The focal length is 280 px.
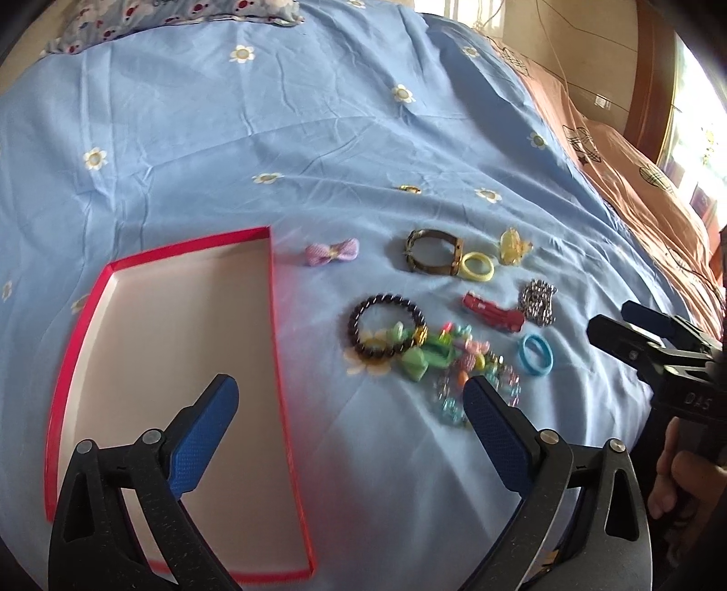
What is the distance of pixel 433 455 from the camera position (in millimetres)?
143

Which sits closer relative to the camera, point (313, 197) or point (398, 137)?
point (313, 197)

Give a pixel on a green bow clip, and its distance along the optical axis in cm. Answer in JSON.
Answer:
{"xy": [420, 359], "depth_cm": 18.4}

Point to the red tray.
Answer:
(277, 364)

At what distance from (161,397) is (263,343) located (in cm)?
9.5

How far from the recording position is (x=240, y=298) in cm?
23.7

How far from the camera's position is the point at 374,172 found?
1.288 ft

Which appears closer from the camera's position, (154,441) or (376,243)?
(154,441)

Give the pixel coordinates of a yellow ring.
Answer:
[477,267]

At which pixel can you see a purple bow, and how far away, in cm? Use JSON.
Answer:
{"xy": [332, 251], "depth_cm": 24.9}

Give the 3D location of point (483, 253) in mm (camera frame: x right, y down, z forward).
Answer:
(143, -49, 276)

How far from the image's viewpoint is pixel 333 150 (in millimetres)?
418

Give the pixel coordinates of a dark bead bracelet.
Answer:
[386,328]

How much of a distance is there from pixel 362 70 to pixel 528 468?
2.024 ft

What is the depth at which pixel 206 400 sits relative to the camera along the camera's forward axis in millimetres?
84

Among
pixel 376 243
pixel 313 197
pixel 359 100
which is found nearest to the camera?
pixel 376 243

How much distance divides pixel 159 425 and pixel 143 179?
15.73 inches

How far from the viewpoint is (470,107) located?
1.615ft

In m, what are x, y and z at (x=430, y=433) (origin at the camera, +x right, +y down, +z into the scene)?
(0.050, 0.083, 0.154)

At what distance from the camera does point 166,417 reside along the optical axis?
0.158 meters

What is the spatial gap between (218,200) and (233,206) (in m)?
0.033

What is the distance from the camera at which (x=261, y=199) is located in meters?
0.333

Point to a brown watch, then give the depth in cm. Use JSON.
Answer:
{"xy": [432, 252], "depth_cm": 27.6}
